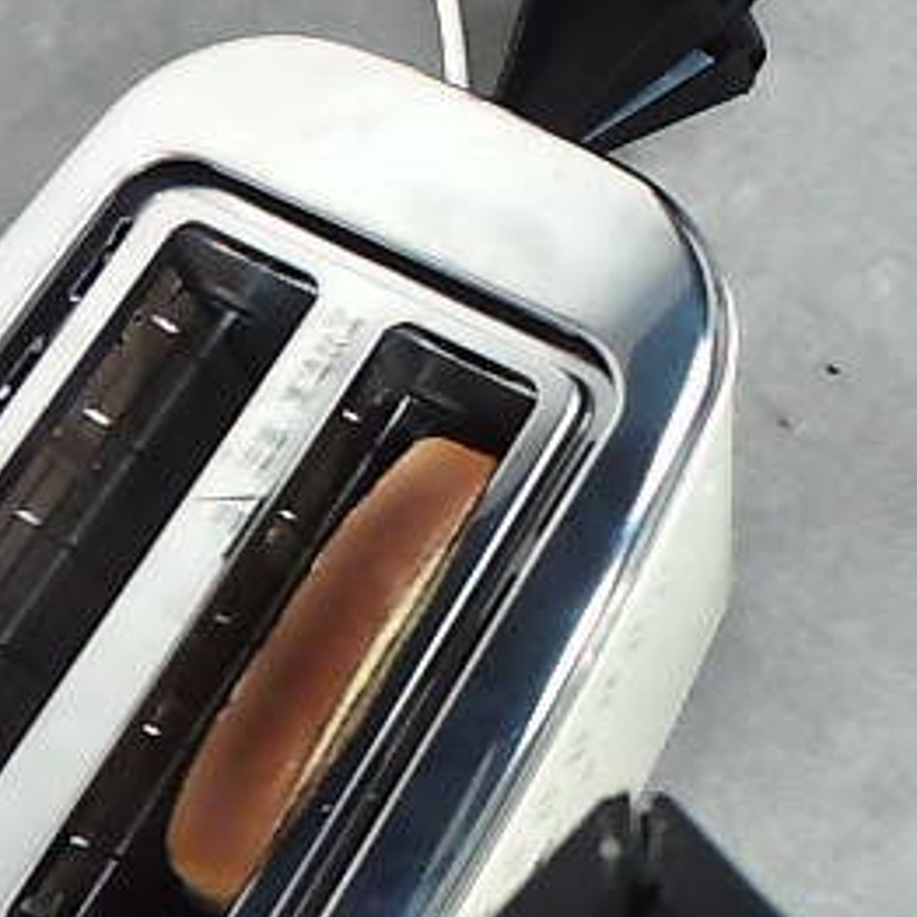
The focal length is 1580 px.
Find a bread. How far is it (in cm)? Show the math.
Location: (309, 684)
Endpoints: (185, 883), (455, 441)
Apparent span = √((455 - 185)² + (883 - 441)²) = 518 px
Real span ≈ 9.8 cm
Distance from the camera = focal length · real span / apparent span = 1580 · 9.8 / 518 = 29.9 cm
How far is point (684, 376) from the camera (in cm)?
32.0
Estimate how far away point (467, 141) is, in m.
0.339
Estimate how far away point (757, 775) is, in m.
0.474
